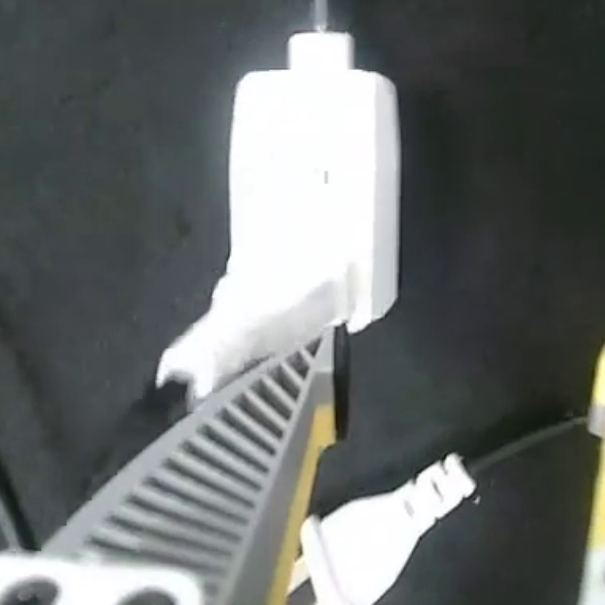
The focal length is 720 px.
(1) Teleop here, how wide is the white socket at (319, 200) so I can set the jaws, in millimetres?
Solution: Roughly 33 millimetres.
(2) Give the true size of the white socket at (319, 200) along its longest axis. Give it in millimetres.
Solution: 48 millimetres.
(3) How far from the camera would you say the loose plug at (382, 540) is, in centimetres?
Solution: Estimated at 15.5 centimetres.
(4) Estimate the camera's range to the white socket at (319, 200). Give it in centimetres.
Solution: The camera is 13.7 centimetres from the white socket at (319, 200).
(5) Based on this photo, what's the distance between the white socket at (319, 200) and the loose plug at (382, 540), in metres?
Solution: About 0.075 metres apart.
